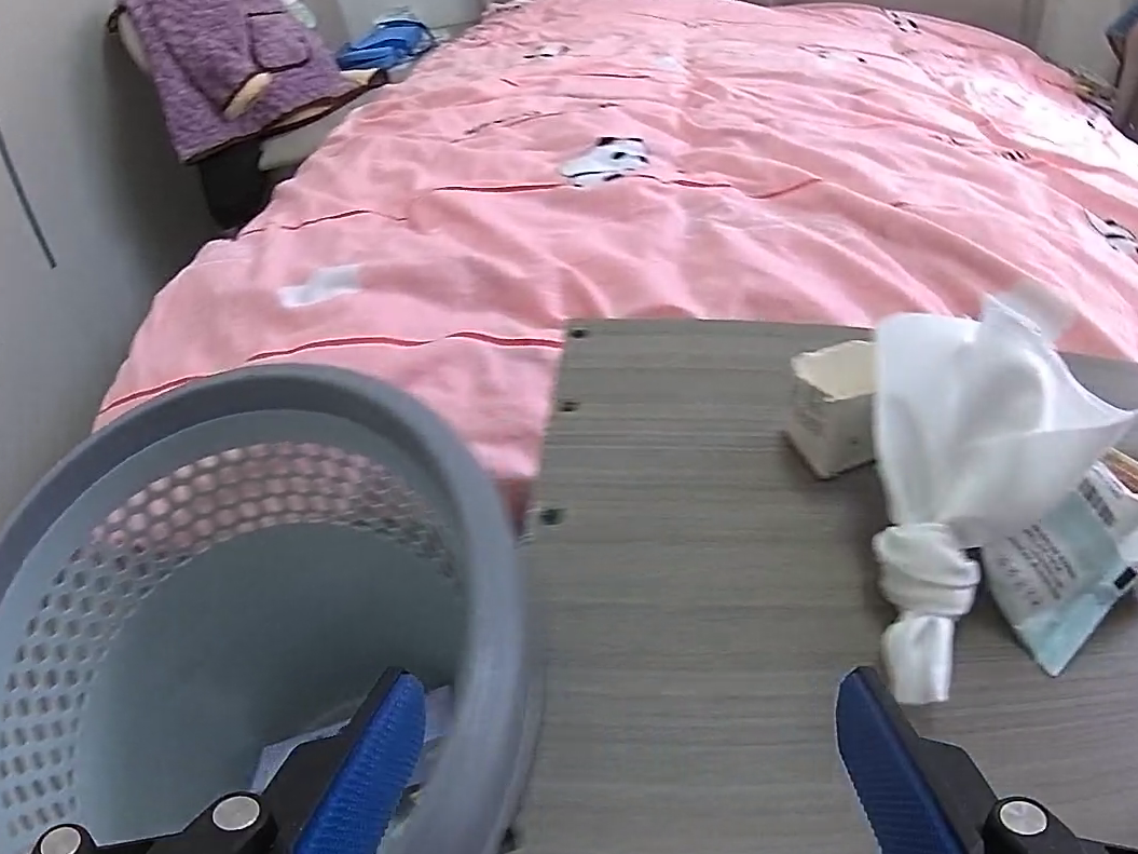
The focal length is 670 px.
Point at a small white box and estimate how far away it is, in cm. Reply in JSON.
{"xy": [826, 423], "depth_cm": 22.1}
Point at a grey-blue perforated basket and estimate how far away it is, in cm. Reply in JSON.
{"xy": [228, 434], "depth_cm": 26.3}
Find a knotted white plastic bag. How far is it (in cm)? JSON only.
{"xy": [983, 412], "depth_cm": 17.6}
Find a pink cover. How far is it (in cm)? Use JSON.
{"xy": [735, 164], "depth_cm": 57.7}
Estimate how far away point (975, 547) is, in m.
0.19
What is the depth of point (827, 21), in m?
1.37
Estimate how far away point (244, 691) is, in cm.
35.1
